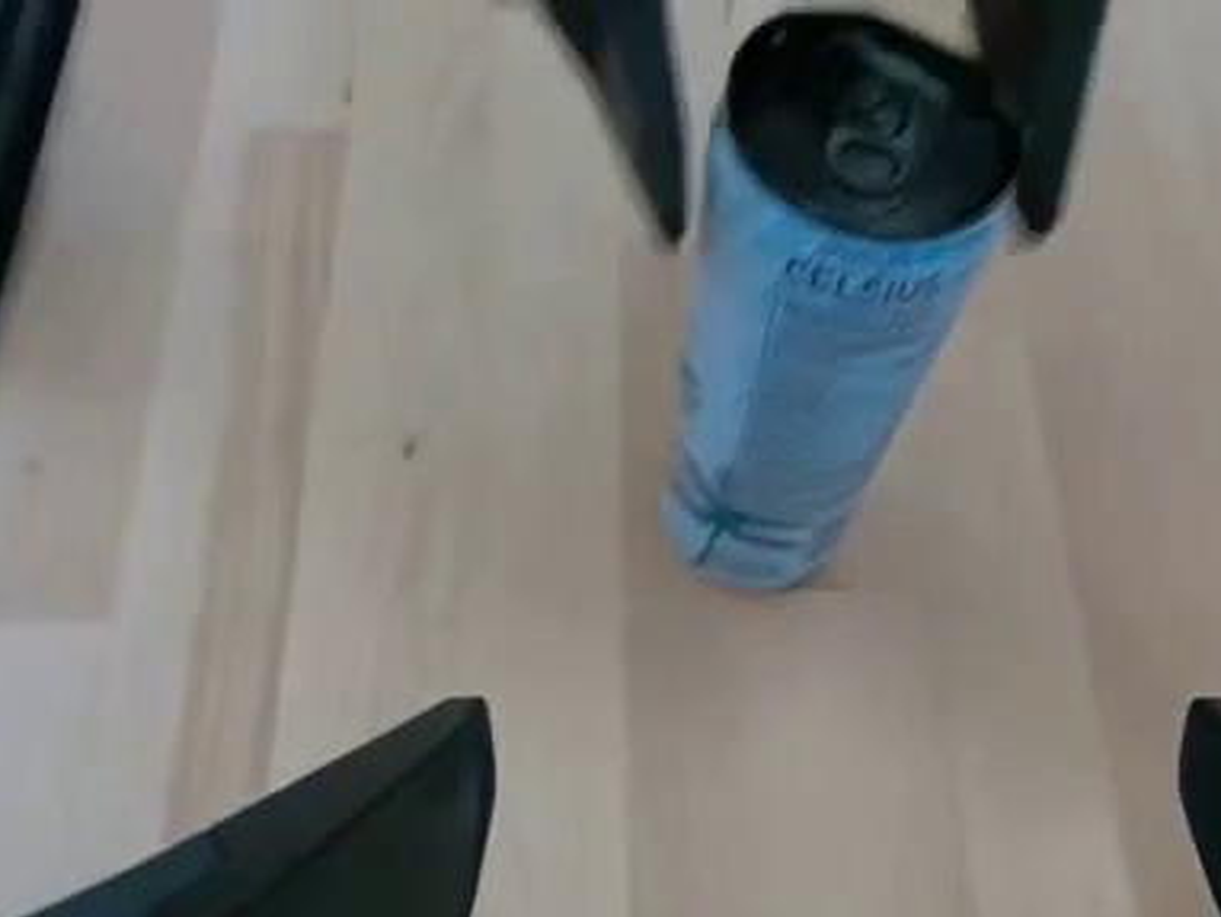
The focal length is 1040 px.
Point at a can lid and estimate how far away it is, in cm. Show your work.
Position in the image: (877, 138)
Endpoints: (732, 62), (1003, 191)
Apparent size = sqrt((1003 - 732)^2 + (191 - 62)^2) = 300 px
Physical size ≈ 5.1 cm
Distance = focal length * physical size / apparent size = 1040 * 5.1 / 300 = 17.7 cm
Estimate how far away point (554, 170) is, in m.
0.36
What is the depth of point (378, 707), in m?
0.28
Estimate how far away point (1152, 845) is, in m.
0.29
